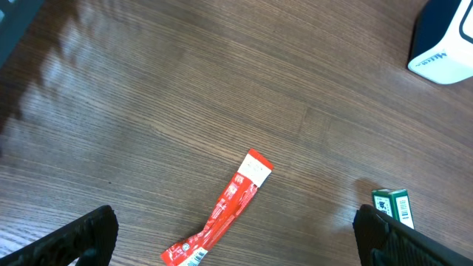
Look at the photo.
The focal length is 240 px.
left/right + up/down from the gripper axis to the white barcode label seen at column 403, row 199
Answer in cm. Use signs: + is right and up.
[20.1, -12.5]
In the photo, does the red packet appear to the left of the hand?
yes
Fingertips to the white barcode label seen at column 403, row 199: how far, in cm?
28.1
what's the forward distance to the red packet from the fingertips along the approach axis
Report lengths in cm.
9.1
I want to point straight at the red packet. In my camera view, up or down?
down
